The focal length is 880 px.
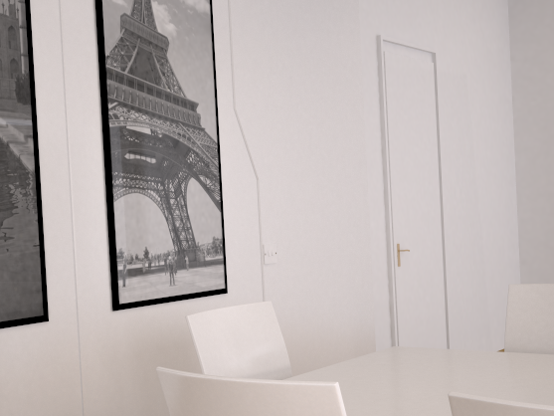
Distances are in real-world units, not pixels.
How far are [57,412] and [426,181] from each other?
150 inches

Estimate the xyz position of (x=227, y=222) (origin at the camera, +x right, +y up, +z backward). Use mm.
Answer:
(-253, -74, -4461)

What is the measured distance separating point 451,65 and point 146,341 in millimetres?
4085

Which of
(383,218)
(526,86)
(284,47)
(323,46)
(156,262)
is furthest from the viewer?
(526,86)

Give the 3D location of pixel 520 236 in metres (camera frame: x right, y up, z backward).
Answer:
(2.20, -0.26, -8.08)

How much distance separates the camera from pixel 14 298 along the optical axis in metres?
3.36

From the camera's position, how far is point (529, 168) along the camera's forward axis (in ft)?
26.3

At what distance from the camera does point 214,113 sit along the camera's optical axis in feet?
14.4

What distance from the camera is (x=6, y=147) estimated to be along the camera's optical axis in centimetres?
337

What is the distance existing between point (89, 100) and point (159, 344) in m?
1.15

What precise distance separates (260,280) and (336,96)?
135 cm

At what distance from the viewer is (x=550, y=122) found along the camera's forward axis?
791 cm

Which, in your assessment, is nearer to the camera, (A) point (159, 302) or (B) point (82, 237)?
(B) point (82, 237)

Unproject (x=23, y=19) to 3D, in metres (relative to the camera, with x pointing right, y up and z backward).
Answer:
(-1.00, 0.74, -3.47)

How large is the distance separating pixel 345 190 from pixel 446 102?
1.96 m

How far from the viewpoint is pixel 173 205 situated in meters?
4.11

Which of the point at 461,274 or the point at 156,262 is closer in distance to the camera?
the point at 156,262

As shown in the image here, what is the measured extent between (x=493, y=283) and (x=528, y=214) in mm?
840

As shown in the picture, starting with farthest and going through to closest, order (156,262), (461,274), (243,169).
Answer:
(461,274)
(243,169)
(156,262)

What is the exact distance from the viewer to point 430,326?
21.5 ft

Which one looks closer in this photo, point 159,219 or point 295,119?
point 159,219

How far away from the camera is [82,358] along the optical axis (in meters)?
3.64

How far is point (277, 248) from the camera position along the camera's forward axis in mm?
4796
